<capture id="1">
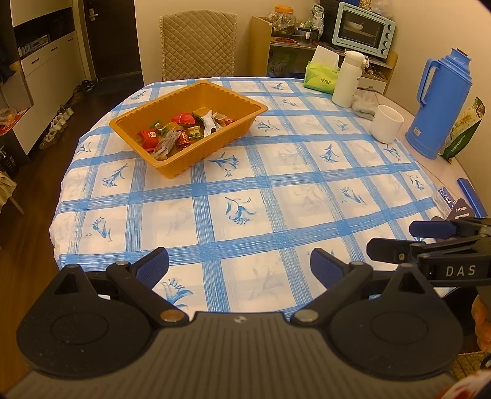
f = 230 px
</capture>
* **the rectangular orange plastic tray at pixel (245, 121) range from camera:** 0.418 metres.
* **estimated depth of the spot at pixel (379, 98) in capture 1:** 0.762 metres.
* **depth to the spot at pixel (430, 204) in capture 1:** 0.398 metres.
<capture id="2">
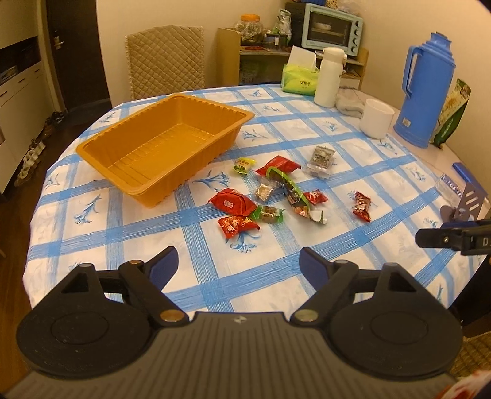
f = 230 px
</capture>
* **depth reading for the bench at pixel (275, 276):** 0.259 metres.
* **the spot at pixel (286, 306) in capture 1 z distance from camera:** 0.269 metres.
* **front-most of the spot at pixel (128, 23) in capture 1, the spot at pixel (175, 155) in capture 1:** The spot at pixel (175, 155) in capture 1.
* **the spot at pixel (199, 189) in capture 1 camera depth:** 0.388 metres.
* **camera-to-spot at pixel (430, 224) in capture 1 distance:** 0.182 metres.
